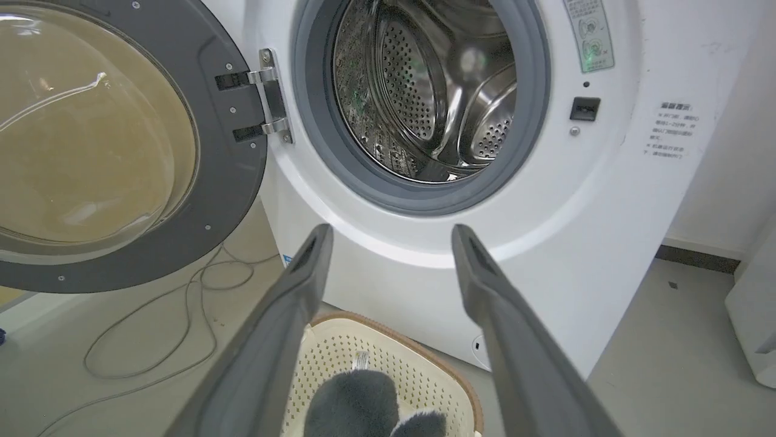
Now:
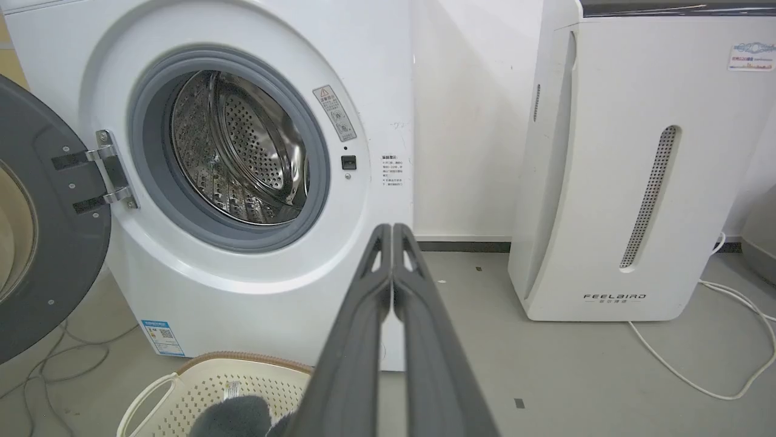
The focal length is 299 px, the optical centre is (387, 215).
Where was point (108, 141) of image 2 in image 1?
[270, 62]
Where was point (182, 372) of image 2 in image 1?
[315, 324]
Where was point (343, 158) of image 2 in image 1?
[577, 100]
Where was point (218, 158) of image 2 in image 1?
[369, 97]
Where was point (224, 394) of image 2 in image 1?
[353, 361]
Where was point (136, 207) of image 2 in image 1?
[291, 142]
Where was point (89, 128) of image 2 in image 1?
[253, 46]
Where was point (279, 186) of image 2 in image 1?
[427, 136]
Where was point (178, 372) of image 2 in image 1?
[311, 324]
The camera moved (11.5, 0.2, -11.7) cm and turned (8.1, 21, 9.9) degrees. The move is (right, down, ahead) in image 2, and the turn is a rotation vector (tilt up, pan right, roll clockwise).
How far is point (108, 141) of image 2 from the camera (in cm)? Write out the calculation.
Match in image 1: (270, 62)
Lens distortion: too large to triangulate
Depth by eye ≈ 47.6 cm
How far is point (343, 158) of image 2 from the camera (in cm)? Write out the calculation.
Match in image 1: (577, 100)
Lens distortion: small
Corrected for the turn = (577, 100) rotated by (-8.1, -21, -9.9) degrees = (429, 141)
Shift in x = 429 − 343 = 86 px
Pixels from centre = 429 − 387 = 42 px
Depth = (focal length × move right − pixels from centre × move ahead) / shift = (299 × 11.5 − 42 × (-11.7)) / 86 = (3438.5 − (-491.4)) / 86 = 3929.9 / 86 = 45.7 cm
